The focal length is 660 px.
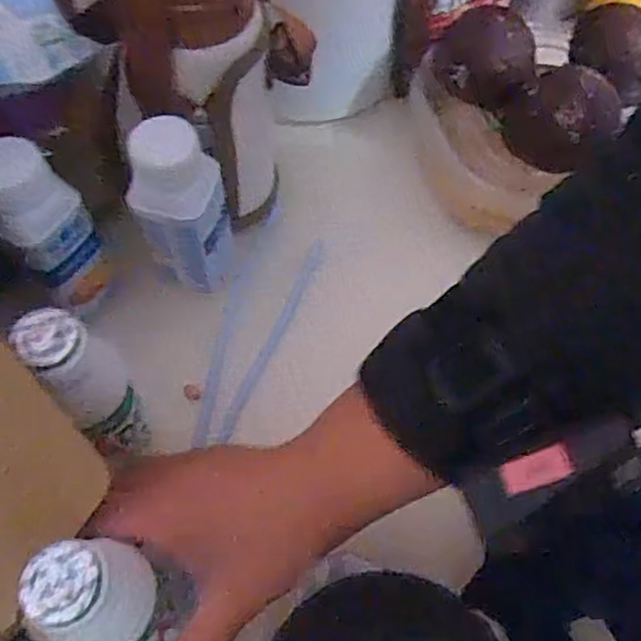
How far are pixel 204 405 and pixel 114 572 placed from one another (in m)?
0.15

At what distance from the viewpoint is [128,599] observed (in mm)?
294

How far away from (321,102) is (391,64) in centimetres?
6.3

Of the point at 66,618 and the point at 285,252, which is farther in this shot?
the point at 285,252

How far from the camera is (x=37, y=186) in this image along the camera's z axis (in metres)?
0.38

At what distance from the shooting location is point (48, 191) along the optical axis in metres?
0.38

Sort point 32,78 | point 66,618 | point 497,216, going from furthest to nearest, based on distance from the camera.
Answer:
1. point 497,216
2. point 32,78
3. point 66,618

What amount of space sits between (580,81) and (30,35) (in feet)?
1.07

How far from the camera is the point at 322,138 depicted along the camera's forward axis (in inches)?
21.30

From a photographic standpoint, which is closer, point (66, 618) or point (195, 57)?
point (66, 618)

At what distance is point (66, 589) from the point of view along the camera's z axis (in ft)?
0.83

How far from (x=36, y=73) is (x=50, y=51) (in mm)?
16

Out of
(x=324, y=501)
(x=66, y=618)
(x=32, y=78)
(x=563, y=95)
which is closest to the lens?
(x=66, y=618)

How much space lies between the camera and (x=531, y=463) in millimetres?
255

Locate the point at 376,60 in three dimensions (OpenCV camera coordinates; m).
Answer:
(0.044, -0.205, 0.520)

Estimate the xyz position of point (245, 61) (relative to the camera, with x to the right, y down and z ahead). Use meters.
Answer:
(-0.043, -0.149, 0.380)

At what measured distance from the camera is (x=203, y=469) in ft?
1.12

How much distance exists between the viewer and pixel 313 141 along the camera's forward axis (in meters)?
0.53

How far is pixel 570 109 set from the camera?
0.41m

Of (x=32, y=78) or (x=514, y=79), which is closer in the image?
(x=32, y=78)

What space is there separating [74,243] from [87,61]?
0.11 metres

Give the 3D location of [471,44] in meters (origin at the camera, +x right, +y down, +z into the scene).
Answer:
(0.102, -0.186, 0.445)

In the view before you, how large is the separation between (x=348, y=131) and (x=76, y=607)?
41.4 centimetres
